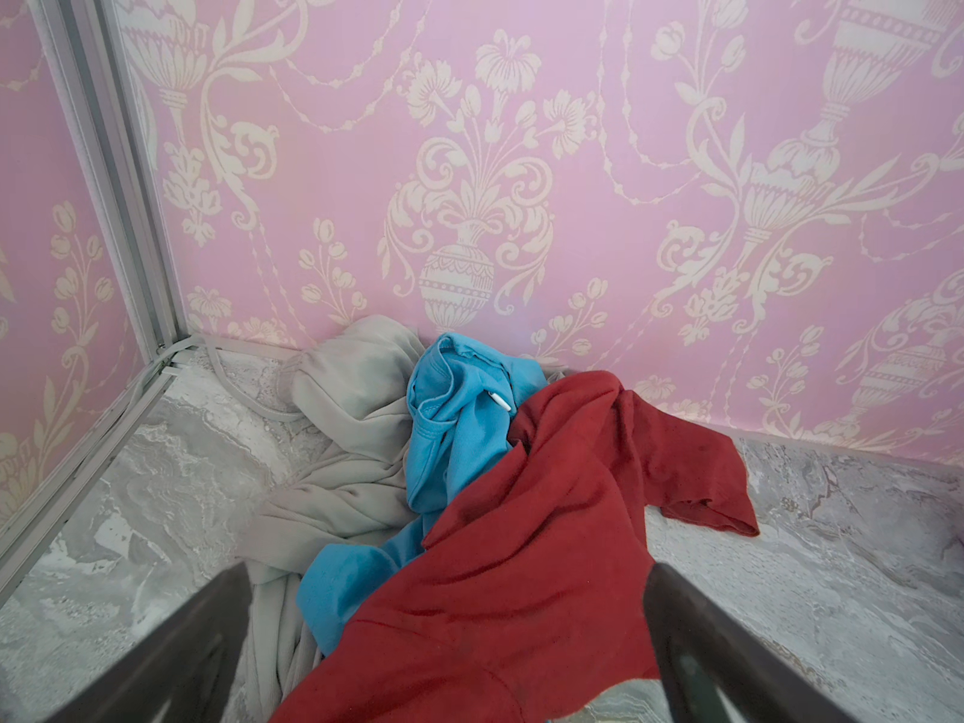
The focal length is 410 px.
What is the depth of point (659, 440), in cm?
44.2
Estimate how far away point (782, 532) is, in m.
0.423
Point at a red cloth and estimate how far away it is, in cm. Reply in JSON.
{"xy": [501, 631], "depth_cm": 23.3}
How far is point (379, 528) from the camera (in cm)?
32.0
